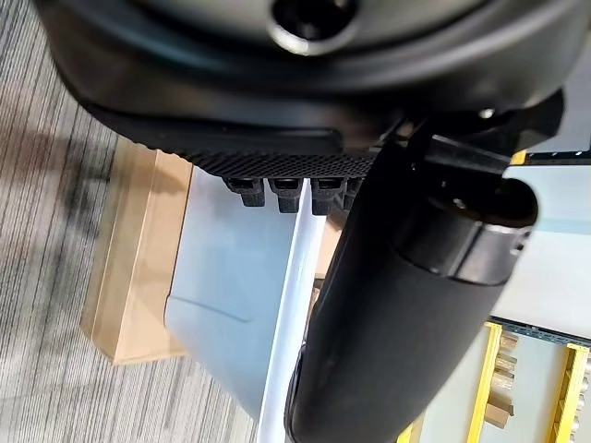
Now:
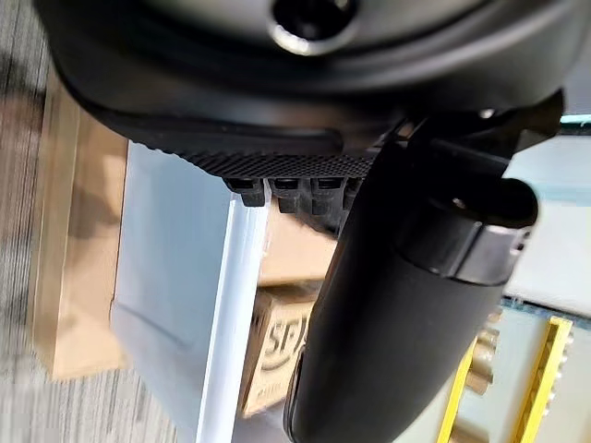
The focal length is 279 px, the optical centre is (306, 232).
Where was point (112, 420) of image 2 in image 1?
[142, 424]
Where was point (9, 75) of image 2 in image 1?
hidden
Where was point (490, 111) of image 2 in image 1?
on the gripper
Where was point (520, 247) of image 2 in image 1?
on the gripper
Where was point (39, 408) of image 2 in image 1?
[81, 404]
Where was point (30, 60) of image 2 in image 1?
hidden
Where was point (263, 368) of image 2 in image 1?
hidden
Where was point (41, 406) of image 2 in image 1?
[82, 402]
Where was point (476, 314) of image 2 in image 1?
on the gripper
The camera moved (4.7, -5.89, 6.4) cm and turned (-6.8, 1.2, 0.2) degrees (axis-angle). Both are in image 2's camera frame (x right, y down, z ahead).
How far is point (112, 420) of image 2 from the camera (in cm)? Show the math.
Same point in image 1: (142, 424)
Lens distortion: small
With the camera's turn undone = (142, 424) rotated by (6.8, -1.2, -0.2) degrees = (146, 381)
Shift in y = 381 - 420 = -39 px
Pixels from centre = 381 - 232 = 149 px
Depth = (focal length × move down - pixels from centre × move ahead) / shift = (279 × (-5.89) - 149 × 6.4) / (-39) = (-1643.31 - 953.6) / (-39) = -2596.91 / (-39) = 66.6 cm
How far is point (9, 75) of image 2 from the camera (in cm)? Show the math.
Same point in image 1: hidden, so can't triangulate
Estimated depth ≈ 41.4 cm
